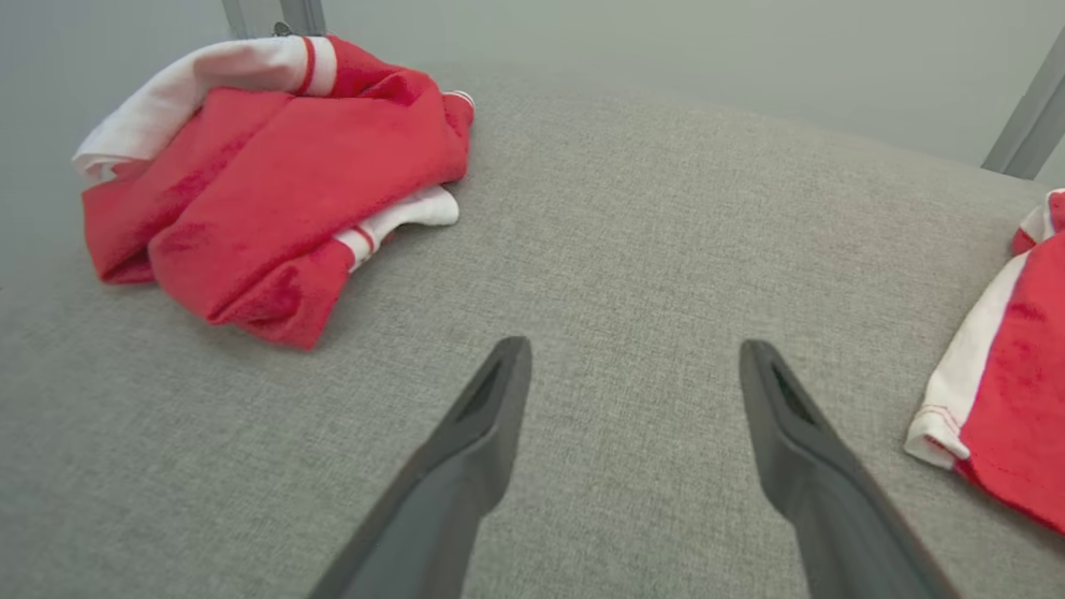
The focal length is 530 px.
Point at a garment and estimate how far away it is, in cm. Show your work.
Pixel: (281, 133)
Endpoints: (110, 116), (393, 226)
Size in pixels = sqrt((393 - 110)^2 + (226 - 116)^2) = 304 px
Physical size: about 12.3 cm
Distance = focal length * physical size / size in pixels = 530 * 12.3 / 304 = 21.4 cm
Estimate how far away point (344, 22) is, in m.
0.763
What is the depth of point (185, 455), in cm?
15.9
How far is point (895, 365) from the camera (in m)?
0.210
